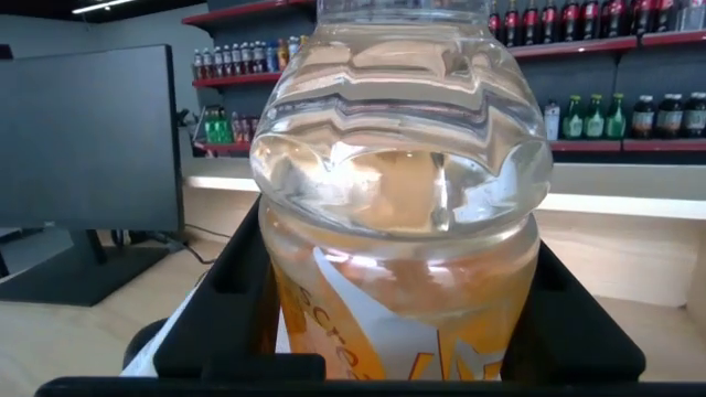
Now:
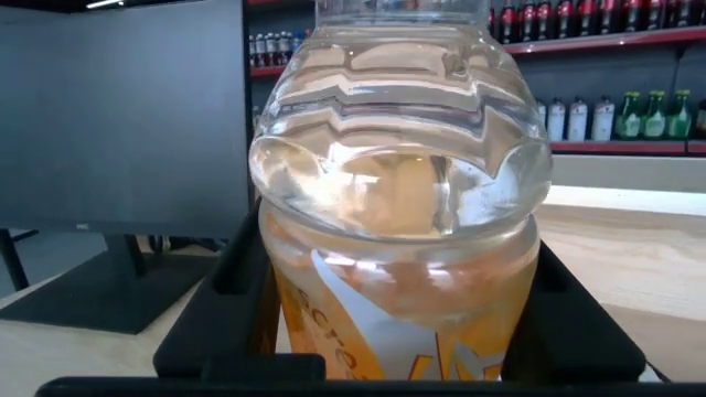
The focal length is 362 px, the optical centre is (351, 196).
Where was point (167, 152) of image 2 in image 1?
[114, 163]
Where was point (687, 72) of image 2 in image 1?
[624, 77]
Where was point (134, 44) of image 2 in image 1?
[86, 78]
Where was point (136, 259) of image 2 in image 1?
[97, 251]
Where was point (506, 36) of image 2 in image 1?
hidden
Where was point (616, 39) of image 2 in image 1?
[560, 47]
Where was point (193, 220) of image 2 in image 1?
[136, 216]
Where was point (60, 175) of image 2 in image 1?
[31, 182]
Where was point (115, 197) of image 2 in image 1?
[75, 200]
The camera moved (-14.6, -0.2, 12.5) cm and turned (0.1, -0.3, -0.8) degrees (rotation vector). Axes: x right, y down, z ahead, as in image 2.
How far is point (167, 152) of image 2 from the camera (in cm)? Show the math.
Match in image 1: (114, 163)
Lens distortion: small
Corrected for the turn = (114, 163) rotated by (-0.1, 0.3, 0.8) degrees = (117, 160)
Parallax in x = 117 - 167 = -50 px
Pixels from centre = 117 - 351 = -234 px
Depth = (focal length × move right - pixels from centre × move ahead) / parallax = (362 × (-14.6) - (-234) × 12.5) / (-50) = (-5285.2 - (-2925)) / (-50) = -2360.2 / (-50) = 47.2 cm
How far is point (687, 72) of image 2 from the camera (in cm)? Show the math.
Match in image 1: (624, 77)
Lens distortion: small
Corrected for the turn = (624, 77) rotated by (-0.1, 0.3, 0.8) degrees = (628, 81)
Parallax in x = 628 - 687 = -59 px
Pixels from centre = 628 - 351 = 277 px
Depth = (focal length × move right - pixels from centre × move ahead) / parallax = (362 × (-14.6) - 277 × 12.5) / (-59) = (-5285.2 - 3462.5) / (-59) = -8747.7 / (-59) = 148.3 cm
